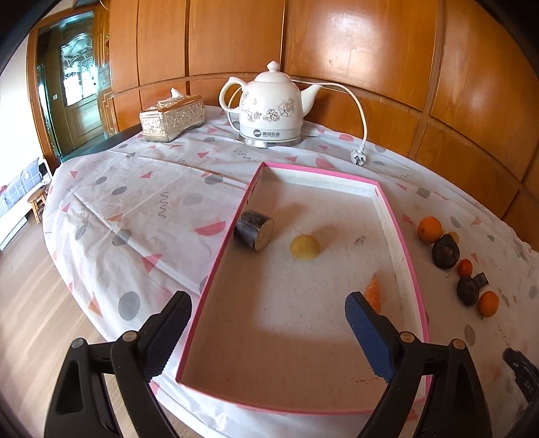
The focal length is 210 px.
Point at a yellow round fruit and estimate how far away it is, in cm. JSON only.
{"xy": [306, 247], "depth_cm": 20.6}
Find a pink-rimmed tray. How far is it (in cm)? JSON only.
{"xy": [272, 341], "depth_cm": 15.2}
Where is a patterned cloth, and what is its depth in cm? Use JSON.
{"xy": [137, 216], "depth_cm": 25.3}
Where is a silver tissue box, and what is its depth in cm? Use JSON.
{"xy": [172, 116], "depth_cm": 43.9}
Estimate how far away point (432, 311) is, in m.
0.170
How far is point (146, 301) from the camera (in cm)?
16.8
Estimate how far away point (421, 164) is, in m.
0.407
